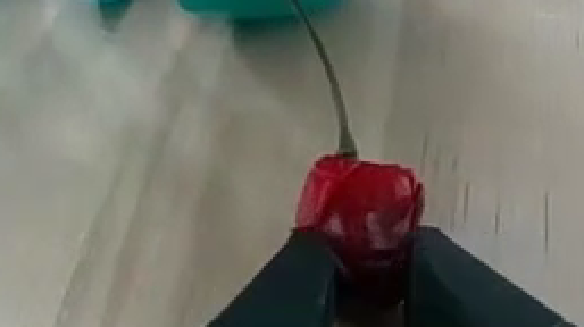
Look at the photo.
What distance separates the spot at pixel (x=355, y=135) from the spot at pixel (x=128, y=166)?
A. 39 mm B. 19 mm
A.

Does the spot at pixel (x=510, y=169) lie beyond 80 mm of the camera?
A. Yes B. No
A.

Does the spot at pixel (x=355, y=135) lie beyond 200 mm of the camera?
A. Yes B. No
B.

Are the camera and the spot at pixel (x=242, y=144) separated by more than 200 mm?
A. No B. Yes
A.

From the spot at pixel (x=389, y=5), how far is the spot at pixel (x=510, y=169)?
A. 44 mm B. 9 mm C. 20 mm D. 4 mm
A.

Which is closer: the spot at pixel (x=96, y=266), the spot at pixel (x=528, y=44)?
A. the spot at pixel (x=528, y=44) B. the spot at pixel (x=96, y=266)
B.

